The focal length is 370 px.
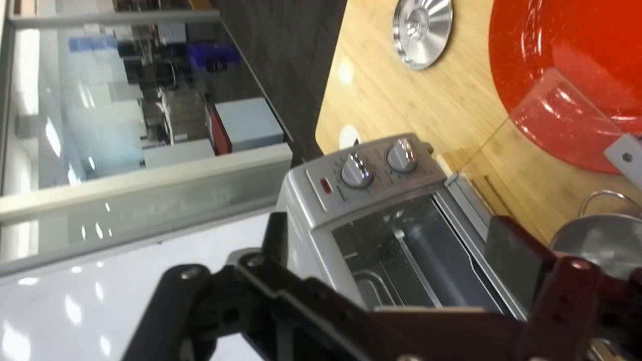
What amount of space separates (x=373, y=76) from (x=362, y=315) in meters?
0.558

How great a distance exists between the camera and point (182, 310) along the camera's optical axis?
0.092 meters

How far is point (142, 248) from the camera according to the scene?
83.5 centimetres

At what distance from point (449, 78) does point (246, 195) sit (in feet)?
6.926

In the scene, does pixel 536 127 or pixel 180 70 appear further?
pixel 180 70

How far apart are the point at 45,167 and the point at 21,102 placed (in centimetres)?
54.6

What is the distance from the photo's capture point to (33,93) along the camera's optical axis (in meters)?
2.815

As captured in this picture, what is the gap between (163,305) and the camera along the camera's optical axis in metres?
0.094

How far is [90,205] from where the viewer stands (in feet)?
7.182

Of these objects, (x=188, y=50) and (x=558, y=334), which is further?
(x=188, y=50)

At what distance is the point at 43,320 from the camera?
0.747m

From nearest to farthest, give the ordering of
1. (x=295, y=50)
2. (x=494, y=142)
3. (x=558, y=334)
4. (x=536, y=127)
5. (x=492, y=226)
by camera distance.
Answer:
(x=558, y=334), (x=492, y=226), (x=536, y=127), (x=494, y=142), (x=295, y=50)

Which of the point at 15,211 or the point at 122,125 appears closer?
the point at 15,211

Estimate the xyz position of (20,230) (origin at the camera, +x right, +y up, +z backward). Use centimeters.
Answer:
(-177.2, -28.4, -217.7)

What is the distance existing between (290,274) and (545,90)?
36.2 cm

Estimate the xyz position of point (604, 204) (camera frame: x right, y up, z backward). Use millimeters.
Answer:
(262, -20, -340)

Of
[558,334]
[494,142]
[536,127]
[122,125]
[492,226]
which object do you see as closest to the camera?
[558,334]

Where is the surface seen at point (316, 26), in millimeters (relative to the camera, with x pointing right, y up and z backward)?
(-18, 736, -1736)

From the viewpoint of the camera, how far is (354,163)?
0.369 metres

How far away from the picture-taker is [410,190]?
0.372 meters

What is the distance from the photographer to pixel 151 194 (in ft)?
7.337

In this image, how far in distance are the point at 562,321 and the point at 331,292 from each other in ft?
0.175

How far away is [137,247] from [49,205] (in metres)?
1.739
